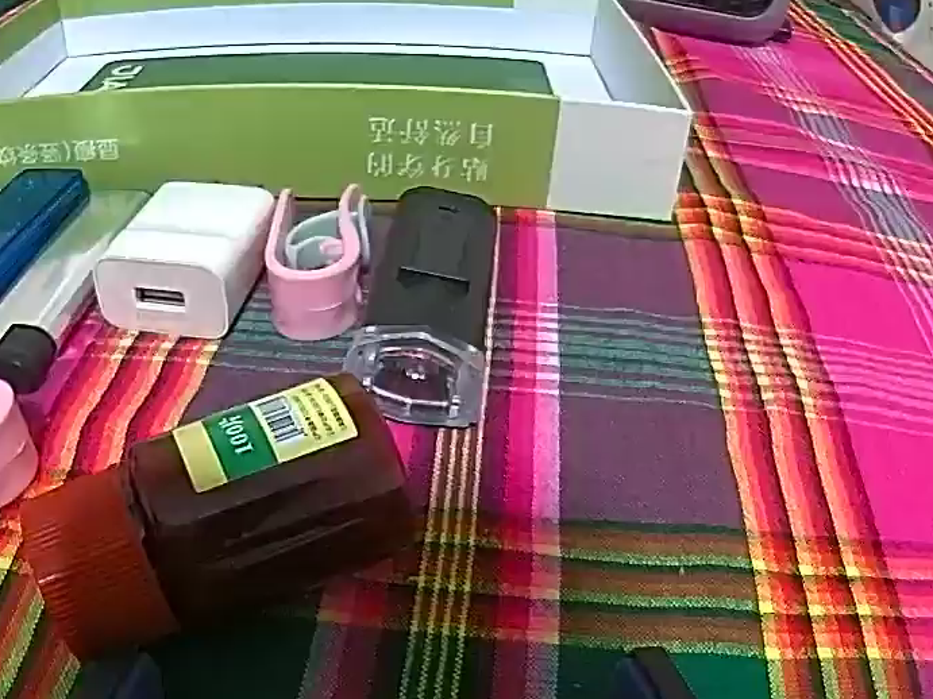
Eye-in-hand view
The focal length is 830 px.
- Once the photo is flipped left to right, which side of the frame holds the brown bottle at 246,505, right or left?
= right
- On which side should I place a label so it sits over the brown bottle at 246,505, left or right?
= left
